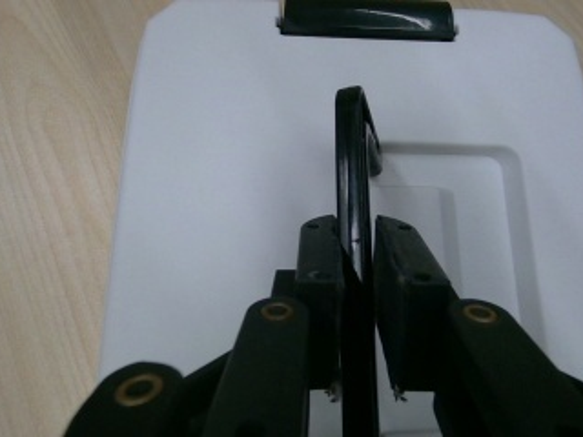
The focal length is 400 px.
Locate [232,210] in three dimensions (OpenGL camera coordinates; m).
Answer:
(-0.020, 0.003, -0.135)

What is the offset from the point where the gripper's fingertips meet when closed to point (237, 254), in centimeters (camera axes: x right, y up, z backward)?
(-3.3, -0.5, -2.0)

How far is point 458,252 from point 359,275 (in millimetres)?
67

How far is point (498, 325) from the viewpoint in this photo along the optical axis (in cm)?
6.3

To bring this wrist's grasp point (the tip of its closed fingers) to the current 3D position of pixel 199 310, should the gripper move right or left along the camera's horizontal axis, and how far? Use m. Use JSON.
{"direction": "left", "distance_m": 0.045}

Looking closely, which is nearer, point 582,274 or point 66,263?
point 582,274

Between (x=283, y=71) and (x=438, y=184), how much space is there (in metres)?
0.07

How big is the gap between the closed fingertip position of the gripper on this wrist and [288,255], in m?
0.03

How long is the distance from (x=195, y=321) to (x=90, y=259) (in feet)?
0.20

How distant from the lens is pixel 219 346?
0.12 meters

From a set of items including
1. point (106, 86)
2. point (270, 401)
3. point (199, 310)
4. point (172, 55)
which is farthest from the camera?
point (106, 86)

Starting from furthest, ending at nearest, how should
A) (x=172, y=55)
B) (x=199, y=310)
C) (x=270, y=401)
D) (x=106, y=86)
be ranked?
(x=106, y=86) > (x=172, y=55) > (x=199, y=310) > (x=270, y=401)

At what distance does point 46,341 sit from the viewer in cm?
15.1

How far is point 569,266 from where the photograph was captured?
0.433 feet

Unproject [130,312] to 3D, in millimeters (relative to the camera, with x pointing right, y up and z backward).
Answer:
(-51, -30, -128)

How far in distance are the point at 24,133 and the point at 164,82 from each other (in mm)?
70

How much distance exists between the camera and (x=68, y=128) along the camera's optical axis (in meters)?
0.17

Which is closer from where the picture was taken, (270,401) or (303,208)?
(270,401)

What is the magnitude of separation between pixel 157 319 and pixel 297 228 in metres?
0.05

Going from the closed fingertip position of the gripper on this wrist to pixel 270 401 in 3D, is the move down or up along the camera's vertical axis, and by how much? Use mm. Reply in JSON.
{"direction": "down", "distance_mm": 17}

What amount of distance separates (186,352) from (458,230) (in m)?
0.10

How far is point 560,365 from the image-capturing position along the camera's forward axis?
125mm

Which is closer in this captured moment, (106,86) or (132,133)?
(132,133)

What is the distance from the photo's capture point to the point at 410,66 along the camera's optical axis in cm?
14.8

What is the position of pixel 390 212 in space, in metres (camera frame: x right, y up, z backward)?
(0.036, 0.002, -0.142)

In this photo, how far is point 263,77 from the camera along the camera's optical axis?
14.6 cm

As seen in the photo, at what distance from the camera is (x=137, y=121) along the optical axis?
143mm
